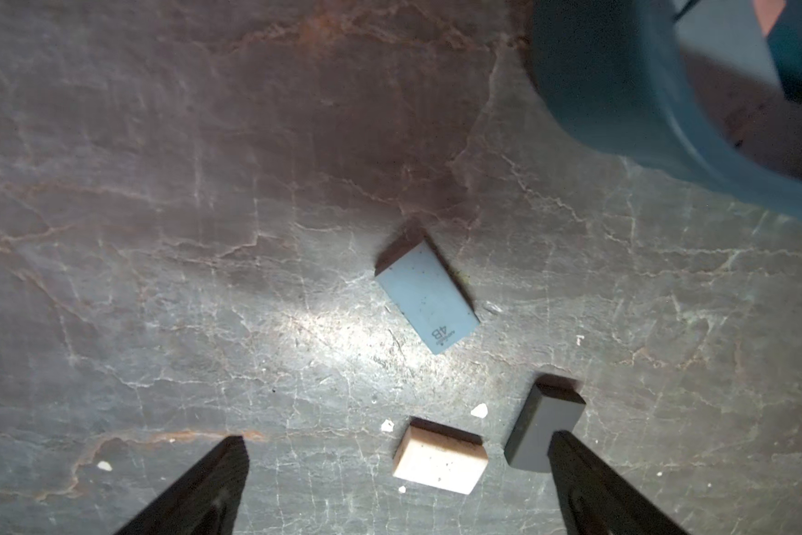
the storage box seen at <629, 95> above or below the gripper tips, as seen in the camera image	above
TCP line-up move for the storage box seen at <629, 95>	right: 1.9 in and up: 3.5 in
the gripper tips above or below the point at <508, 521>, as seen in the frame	above
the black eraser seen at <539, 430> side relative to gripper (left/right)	right
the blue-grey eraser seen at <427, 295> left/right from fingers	right: 0.5 in
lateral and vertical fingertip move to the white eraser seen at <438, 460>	right: 0.8 in and down: 2.4 in
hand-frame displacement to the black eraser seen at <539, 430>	right: 2.8 in, down: 1.9 in and forward: 1.7 in
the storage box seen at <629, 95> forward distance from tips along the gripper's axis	0.4 in
